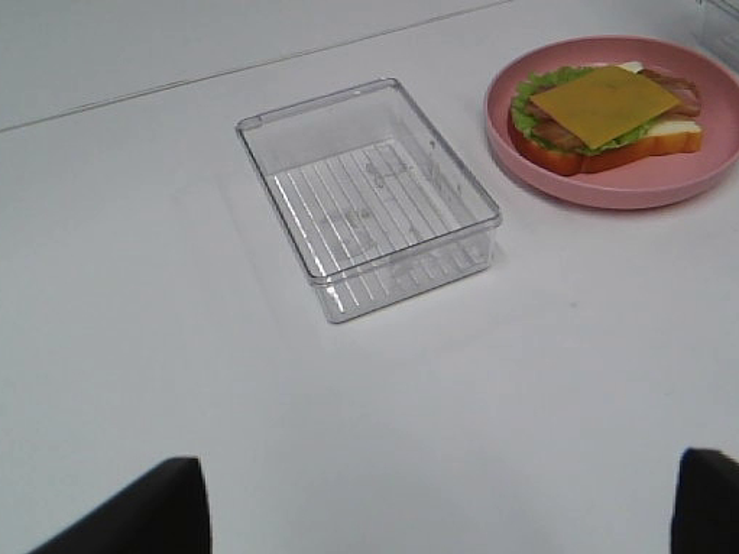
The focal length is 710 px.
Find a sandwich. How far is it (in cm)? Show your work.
Pixel: (590, 119)
Edges: (510, 125), (699, 112)
Span in pixels = √((699 − 510)² + (125 − 112)²) = 189 px
Actual span ≈ 14.9 cm
Depth = focal length × actual span / span in pixels = 710 × 14.9 / 189 = 56.0 cm
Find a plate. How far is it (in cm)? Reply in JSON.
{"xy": [654, 181], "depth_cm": 54.8}
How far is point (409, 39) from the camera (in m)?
0.708
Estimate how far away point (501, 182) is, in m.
0.560
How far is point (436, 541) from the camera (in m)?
0.372
